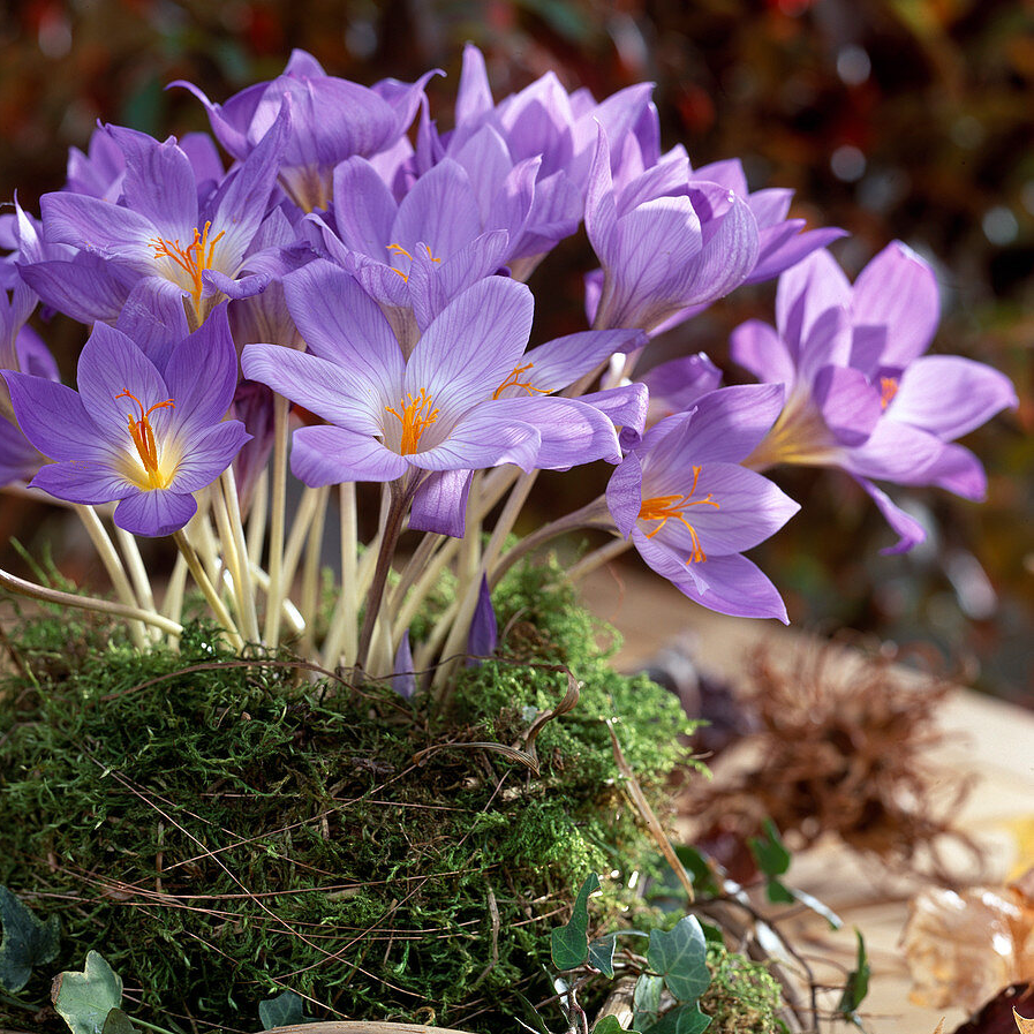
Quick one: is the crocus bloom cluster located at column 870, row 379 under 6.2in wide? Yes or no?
Yes.
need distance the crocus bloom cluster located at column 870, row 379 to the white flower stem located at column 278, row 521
5in.
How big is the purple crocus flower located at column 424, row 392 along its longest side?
3in.
